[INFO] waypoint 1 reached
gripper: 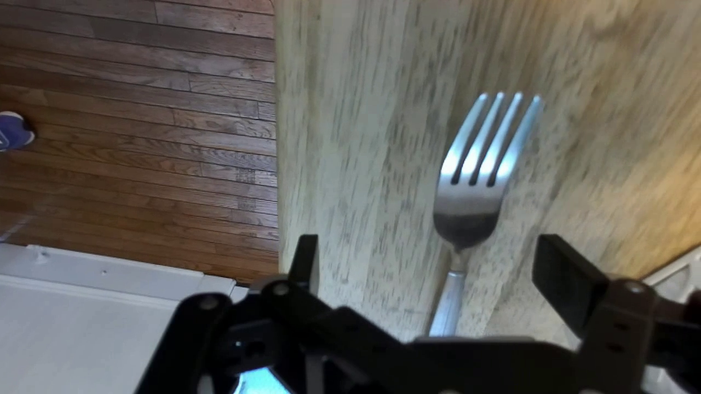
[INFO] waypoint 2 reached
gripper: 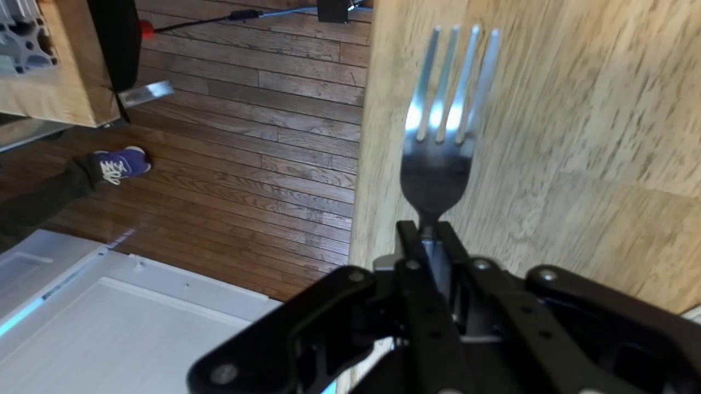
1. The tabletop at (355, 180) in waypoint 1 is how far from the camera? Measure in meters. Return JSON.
{"result_m": 0.167}
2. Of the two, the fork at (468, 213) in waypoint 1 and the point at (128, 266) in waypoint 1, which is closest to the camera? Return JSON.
{"result": "fork at (468, 213) in waypoint 1"}
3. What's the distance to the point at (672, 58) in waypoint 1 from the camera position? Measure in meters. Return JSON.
{"result_m": 0.126}
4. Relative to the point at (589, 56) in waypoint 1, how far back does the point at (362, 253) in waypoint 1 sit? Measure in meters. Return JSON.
{"result_m": 0.062}
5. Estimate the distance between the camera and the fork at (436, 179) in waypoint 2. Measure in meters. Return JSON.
{"result_m": 0.157}
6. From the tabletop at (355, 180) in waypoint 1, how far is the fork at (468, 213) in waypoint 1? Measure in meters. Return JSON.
{"result_m": 0.048}
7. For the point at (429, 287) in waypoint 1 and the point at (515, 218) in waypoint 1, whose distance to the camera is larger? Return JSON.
{"result": "point at (429, 287) in waypoint 1"}
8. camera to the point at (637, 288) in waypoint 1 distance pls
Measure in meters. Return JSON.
{"result_m": 0.115}
